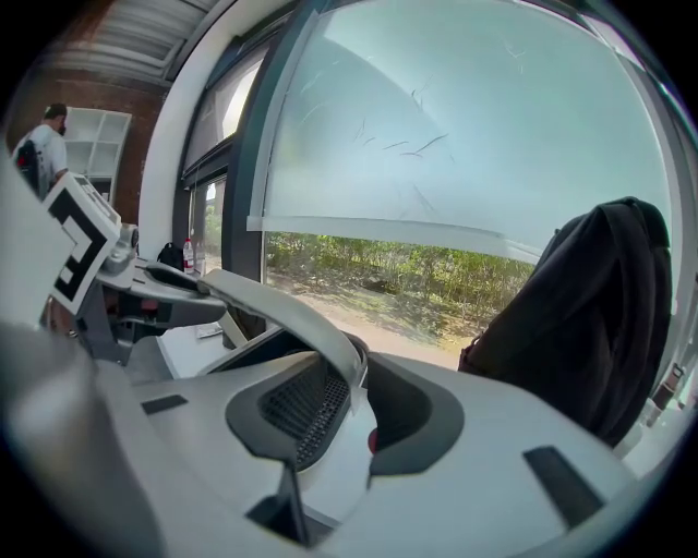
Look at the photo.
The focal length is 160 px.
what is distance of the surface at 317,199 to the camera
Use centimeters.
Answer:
about 41.7 centimetres
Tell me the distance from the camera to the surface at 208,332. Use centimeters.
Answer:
about 43.5 centimetres
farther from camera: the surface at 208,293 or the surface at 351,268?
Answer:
the surface at 351,268
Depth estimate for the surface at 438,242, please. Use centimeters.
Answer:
about 31.5 centimetres
